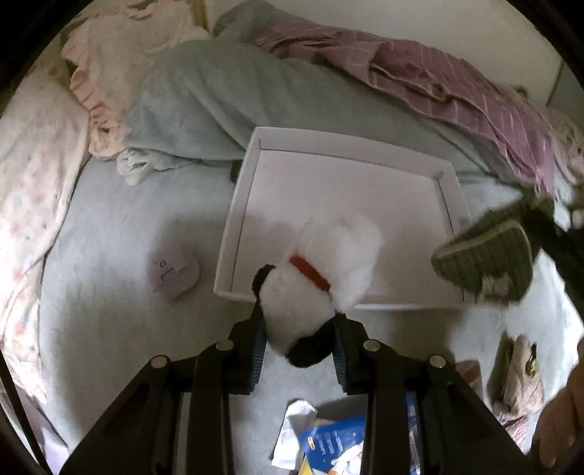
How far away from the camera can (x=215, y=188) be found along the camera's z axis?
0.27 metres

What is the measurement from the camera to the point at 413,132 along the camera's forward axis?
231 millimetres

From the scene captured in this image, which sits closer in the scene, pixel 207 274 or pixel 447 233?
pixel 207 274

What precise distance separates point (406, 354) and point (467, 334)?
8.6cm

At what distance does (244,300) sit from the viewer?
0.548 ft

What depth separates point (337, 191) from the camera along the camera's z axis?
25.1 cm

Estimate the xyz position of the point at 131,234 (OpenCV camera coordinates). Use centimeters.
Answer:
(-21.7, -1.4, 23.6)

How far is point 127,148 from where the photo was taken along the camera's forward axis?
0.27 metres

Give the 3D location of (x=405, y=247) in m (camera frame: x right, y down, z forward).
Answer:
(0.120, 0.002, 0.227)

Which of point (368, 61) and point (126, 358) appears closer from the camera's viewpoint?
point (126, 358)

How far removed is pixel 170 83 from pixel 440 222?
39.2 cm

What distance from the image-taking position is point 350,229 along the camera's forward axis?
0.372 feet

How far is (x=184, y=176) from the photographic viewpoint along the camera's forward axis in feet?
0.93

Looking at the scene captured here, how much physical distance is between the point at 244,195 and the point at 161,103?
0.18 meters

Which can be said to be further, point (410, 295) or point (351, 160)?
point (351, 160)

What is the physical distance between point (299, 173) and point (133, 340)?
0.27m

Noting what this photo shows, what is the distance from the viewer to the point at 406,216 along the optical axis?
24.4cm

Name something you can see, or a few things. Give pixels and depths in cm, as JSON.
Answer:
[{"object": "fluffy white plush dog", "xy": [321, 277], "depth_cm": 10.6}, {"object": "shallow white cardboard tray", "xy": [350, 149], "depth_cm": 25.7}]
